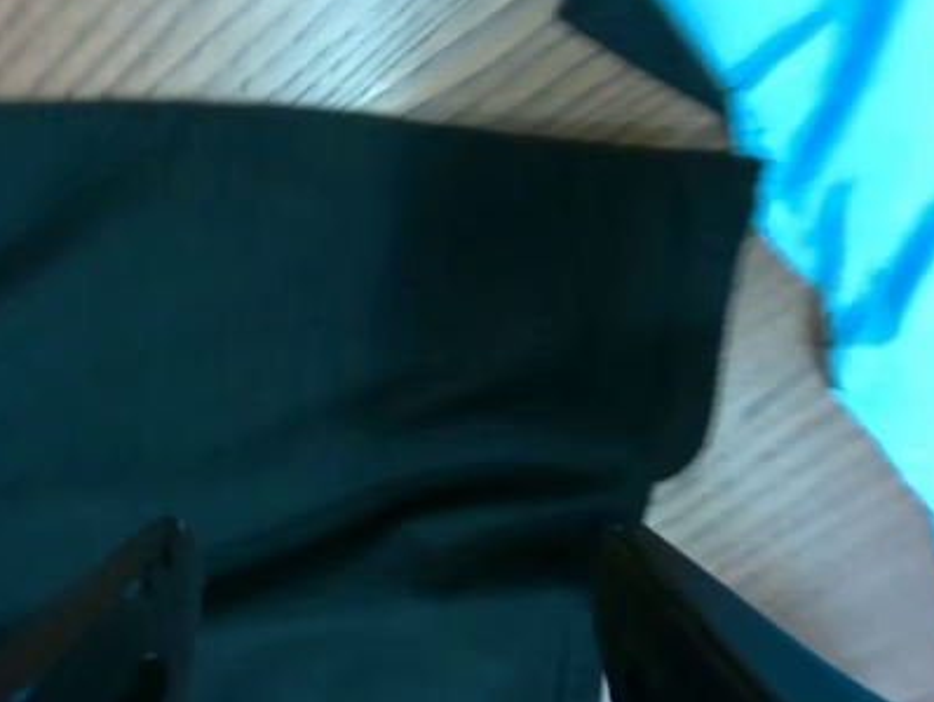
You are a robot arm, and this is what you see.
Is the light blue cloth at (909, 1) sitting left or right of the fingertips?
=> Right
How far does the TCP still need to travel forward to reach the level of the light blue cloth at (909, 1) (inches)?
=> ~6.4 in
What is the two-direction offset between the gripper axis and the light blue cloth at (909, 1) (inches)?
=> Right by 5.9 in and up by 2.1 in
